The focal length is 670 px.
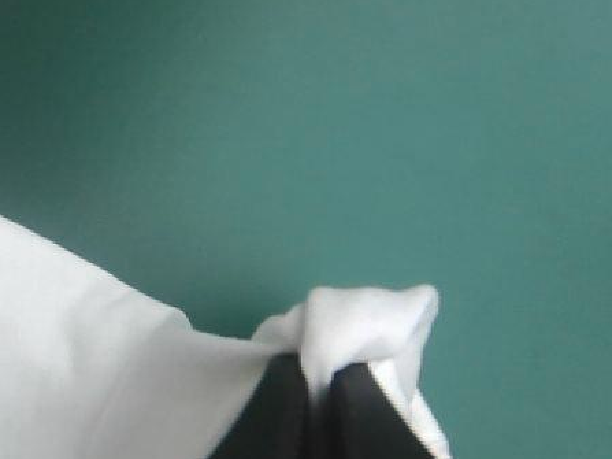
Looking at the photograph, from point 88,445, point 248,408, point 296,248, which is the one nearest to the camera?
point 248,408

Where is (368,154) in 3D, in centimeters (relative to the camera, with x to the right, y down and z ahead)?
(2.0, -2.4, 21.8)

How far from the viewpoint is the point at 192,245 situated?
0.657 feet

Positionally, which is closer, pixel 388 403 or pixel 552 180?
pixel 388 403

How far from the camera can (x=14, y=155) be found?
0.191m

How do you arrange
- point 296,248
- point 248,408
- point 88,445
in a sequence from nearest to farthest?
point 248,408 < point 88,445 < point 296,248

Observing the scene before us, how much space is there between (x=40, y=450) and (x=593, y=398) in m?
0.171

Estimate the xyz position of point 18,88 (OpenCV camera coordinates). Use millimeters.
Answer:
(-82, -40, 194)

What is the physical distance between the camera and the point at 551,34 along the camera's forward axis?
9.45 inches

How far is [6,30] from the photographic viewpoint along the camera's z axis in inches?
7.67

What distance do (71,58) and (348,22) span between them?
87 mm

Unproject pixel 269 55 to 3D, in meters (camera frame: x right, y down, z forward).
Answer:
(-0.012, -0.055, 0.213)

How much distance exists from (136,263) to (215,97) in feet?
0.183

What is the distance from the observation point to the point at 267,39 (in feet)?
0.702

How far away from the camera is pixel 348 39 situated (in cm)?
22.1

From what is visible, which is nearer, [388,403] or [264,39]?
[388,403]

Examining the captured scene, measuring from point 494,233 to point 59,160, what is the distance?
0.454 ft

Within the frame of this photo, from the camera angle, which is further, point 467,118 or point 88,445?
point 467,118

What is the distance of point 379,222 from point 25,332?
4.26 inches

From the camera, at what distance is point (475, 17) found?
0.766 feet

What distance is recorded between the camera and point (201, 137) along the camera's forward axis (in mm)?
205

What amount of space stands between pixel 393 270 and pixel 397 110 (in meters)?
0.053

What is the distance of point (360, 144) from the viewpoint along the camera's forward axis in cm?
21.7
